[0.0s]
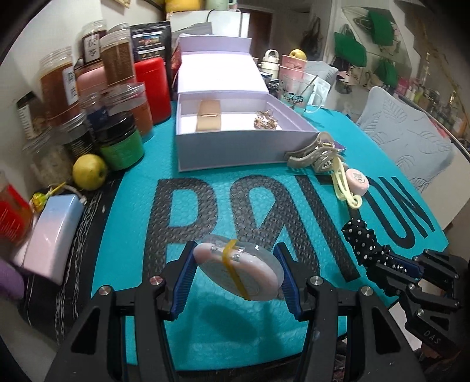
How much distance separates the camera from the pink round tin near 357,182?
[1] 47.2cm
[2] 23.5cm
2
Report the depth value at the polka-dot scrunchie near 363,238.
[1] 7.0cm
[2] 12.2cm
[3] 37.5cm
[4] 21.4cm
2
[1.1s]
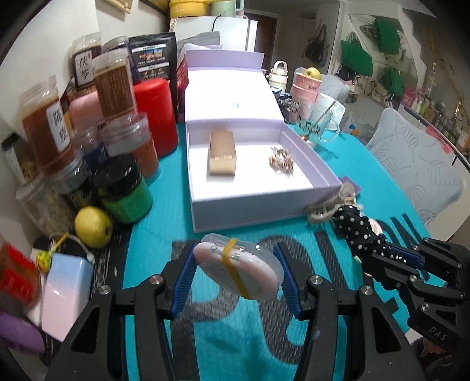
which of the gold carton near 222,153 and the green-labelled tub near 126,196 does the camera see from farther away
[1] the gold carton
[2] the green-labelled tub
1
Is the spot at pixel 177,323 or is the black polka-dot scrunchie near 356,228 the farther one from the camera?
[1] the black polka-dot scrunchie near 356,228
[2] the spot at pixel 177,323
2
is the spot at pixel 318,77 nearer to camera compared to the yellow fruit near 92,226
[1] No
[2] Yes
1
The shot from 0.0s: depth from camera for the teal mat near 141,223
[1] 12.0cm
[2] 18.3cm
2
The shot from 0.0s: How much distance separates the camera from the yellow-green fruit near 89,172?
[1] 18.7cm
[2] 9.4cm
1
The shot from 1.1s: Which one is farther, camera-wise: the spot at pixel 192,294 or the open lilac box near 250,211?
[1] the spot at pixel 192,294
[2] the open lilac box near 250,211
2
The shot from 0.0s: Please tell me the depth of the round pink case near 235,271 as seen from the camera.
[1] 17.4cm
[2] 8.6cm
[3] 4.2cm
2
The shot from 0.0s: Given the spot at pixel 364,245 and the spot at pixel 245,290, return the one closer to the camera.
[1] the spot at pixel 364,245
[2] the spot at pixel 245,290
2
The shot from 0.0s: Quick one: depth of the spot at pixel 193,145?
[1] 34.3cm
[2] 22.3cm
2
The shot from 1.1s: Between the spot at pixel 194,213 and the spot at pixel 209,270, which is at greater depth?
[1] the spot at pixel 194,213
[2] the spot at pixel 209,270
1
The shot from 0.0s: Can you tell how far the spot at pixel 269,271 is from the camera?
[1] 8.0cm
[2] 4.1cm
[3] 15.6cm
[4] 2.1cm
1
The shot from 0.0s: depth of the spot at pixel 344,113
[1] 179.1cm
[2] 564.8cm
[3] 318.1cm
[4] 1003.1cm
1
